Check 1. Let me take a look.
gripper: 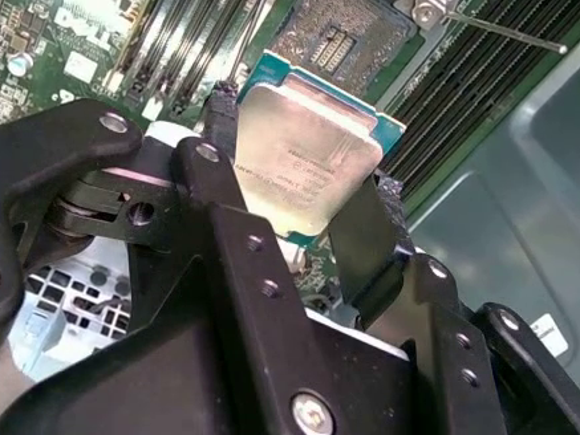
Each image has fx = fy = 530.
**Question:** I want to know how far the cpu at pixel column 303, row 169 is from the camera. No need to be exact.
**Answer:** approximately 149 mm

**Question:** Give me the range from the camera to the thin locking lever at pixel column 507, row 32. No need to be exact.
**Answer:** approximately 232 mm

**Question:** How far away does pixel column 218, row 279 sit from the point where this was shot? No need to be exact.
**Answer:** approximately 78 mm

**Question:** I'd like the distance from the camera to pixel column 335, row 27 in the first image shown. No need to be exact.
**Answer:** approximately 228 mm

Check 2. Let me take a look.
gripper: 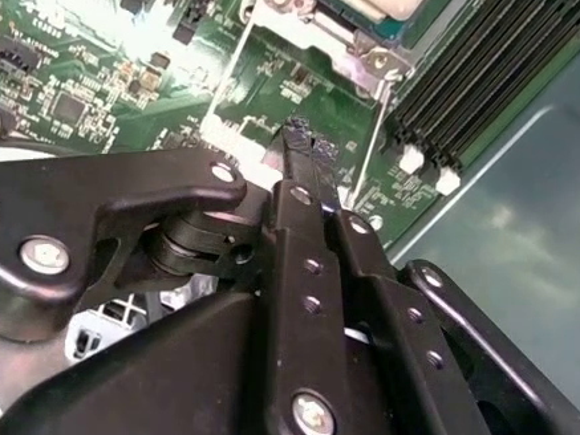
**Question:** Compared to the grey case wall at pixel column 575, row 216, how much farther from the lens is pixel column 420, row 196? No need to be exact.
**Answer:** approximately 65 mm

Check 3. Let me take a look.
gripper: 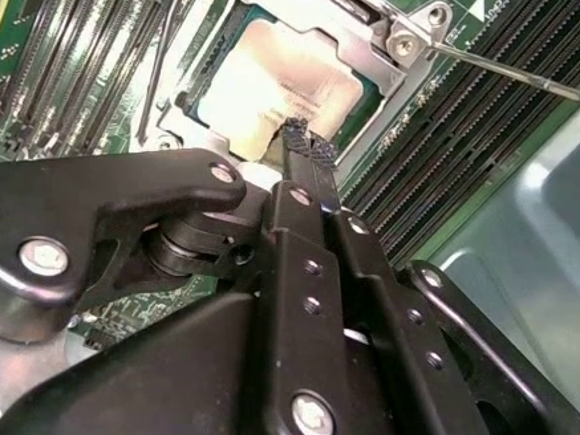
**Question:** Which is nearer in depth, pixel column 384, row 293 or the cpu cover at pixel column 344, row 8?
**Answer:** pixel column 384, row 293

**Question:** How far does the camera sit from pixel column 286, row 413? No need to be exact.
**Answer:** approximately 62 mm

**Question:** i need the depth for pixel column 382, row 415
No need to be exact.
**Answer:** approximately 80 mm

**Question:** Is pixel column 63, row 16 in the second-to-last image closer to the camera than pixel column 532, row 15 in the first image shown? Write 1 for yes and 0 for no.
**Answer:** 1

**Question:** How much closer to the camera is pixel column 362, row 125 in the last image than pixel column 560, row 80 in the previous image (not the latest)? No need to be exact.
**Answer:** 39 mm

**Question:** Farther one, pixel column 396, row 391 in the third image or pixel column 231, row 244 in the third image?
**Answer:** pixel column 231, row 244 in the third image

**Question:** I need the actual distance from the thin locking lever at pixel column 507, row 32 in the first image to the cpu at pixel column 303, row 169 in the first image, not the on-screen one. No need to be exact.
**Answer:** approximately 140 mm

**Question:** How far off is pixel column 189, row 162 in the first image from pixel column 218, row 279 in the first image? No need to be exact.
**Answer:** approximately 33 mm

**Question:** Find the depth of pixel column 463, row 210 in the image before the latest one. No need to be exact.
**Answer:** approximately 236 mm

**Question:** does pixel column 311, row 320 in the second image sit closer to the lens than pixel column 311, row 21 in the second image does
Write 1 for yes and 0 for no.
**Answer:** 1

